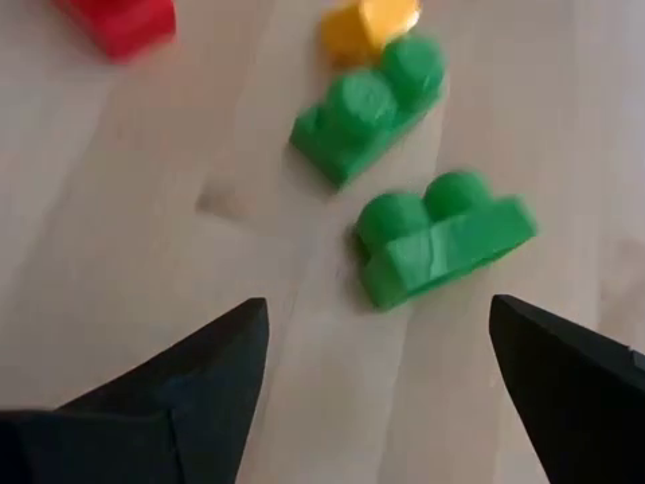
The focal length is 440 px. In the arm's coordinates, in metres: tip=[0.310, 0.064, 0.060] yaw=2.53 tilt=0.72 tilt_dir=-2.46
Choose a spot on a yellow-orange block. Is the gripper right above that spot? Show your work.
Yellow-orange block: at (362, 26)
Spot straight below the gripper: (321, 343)
Gap right in the image ≈ 0.008 m
Gap up in the image ≈ 0.123 m
Image right, in the arm's axes = (cos(yaw), sin(yaw)) = (cos(2.53), sin(2.53)) = (-0.819, 0.574)
Image up, in the arm's axes = (-sin(yaw), cos(yaw)) = (-0.574, -0.819)
Move = gap right × image right + gap up × image up = 0.008 × (-0.819, 0.574) + 0.123 × (-0.574, -0.819) = (-0.077, -0.096) m
New position = tip + move = (0.310, 0.064) + (-0.077, -0.096) = (0.233, -0.032) m
Distance to move = √((-0.077)² + (-0.096)²) = 0.123 m
Lined up (within 0.02 m)? 0.123 ≥ 0.02, so no
